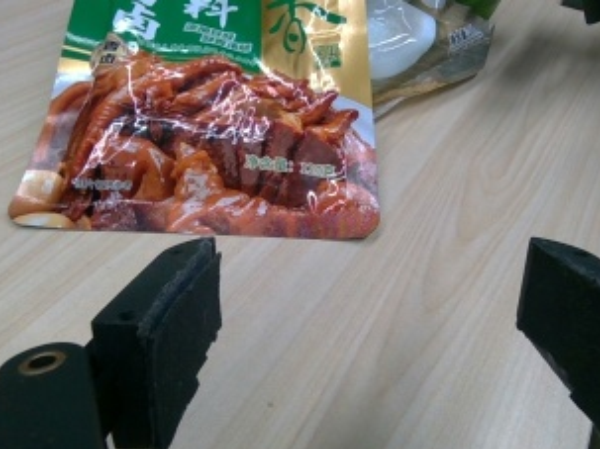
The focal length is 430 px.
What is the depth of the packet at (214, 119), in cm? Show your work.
Real span ≈ 15.8 cm
Edge pixels: (46, 119), (373, 119)
Apparent span = 373 - 46 = 327 px
Depth = focal length * real span / apparent span = 430 * 15.8 / 327 = 20.8 cm
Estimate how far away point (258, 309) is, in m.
0.171
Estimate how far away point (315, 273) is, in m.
0.183
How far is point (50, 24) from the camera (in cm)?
29.1
